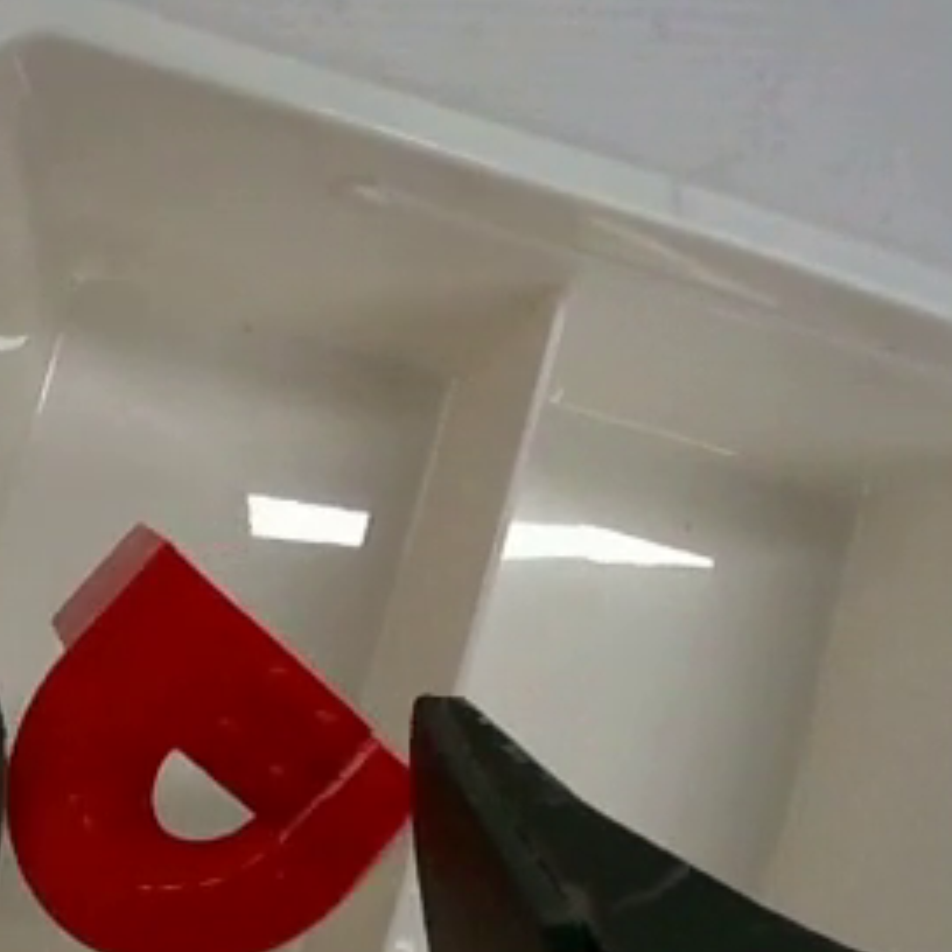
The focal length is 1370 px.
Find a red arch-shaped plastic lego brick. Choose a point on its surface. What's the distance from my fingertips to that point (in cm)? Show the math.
Where the fingertips would meet: pixel (223, 725), depth ≈ 14.9 cm
Red arch-shaped plastic lego brick: pixel (204, 915), depth ≈ 16.7 cm
Forward = object depth - fingertip depth = 16.7 - 14.9 = 1.8 cm
Right of the fingertips ≈ -0.3 cm
Down from the fingertips ≈ 2.5 cm
Total distance = √(forward² + right² + down²) = √(1.8² + (-0.3)² + 2.5²) = 3.1 cm
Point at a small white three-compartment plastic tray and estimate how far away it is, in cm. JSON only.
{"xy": [306, 92], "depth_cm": 17.2}
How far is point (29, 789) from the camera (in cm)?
16.5
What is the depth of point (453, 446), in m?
0.248
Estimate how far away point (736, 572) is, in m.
0.268
